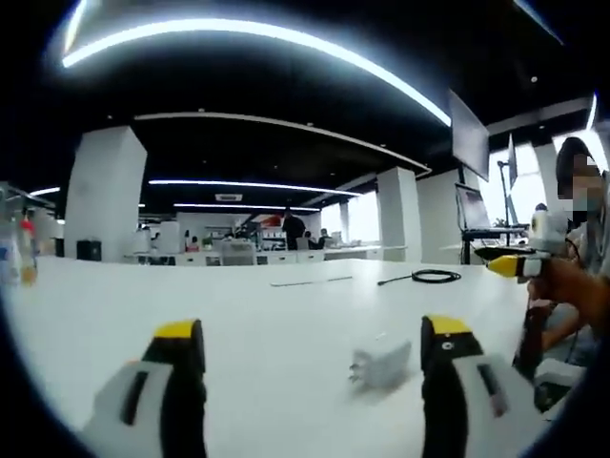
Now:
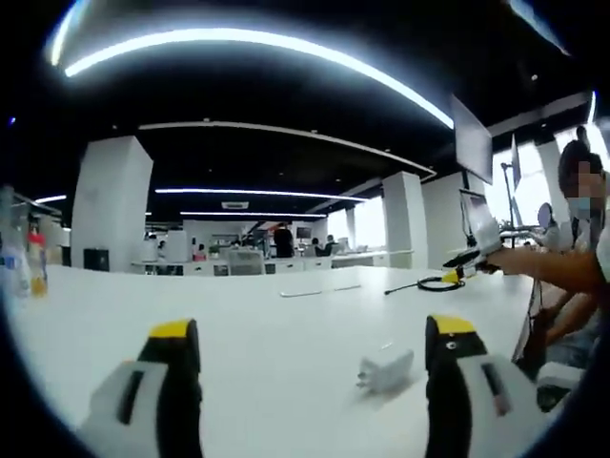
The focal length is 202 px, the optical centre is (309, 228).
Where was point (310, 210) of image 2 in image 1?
[304, 203]
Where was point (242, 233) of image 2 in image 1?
[235, 225]
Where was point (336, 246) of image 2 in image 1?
[329, 240]
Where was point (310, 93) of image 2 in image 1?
[307, 86]
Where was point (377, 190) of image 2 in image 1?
[372, 185]
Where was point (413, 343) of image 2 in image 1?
[409, 333]
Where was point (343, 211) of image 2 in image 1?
[337, 205]
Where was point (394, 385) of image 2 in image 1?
[390, 379]
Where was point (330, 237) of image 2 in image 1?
[323, 230]
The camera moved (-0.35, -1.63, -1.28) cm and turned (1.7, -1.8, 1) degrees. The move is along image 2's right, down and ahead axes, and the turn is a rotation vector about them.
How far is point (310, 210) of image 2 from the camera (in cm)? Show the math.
Match in image 1: (304, 203)
Lens distortion: small
Without the rotation = (304, 203) rotated by (-1.7, 1.8, -1) degrees = (310, 209)
Shift in y = 209 − 210 = -1 px, too small to triangulate
Depth by eye ≈ 639.1 cm
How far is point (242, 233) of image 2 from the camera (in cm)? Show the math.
Match in image 1: (235, 225)
Lens distortion: small
Without the rotation = (235, 225) rotated by (-1.7, 1.8, -1) degrees = (242, 232)
Shift in y = 232 − 233 = -1 px, too small to triangulate
Depth by eye ≈ 591.1 cm
